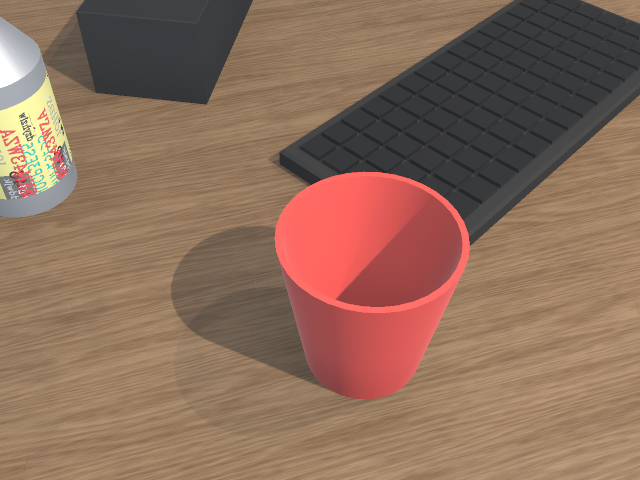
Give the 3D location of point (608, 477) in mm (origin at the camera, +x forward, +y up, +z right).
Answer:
(337, -107, 130)

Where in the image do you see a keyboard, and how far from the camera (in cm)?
(487,108), 49.7 cm

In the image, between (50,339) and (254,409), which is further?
(50,339)

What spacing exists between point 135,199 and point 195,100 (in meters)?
0.101

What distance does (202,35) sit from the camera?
49.4 centimetres

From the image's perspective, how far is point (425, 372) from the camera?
0.374 m

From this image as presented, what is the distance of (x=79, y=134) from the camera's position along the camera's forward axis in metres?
0.501

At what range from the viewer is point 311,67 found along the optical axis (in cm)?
55.8

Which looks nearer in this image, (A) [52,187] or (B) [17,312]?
(B) [17,312]

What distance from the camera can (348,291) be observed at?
1.285 ft

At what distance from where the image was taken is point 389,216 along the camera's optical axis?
0.361 m

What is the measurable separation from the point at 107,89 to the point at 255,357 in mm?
252

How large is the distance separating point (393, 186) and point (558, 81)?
229 millimetres

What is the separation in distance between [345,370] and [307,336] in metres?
0.023

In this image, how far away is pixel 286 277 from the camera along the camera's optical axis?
314 millimetres

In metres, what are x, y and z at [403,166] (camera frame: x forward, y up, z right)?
(0.456, 0.045, 0.051)

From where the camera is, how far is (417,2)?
62.5 centimetres

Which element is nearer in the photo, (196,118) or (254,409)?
(254,409)
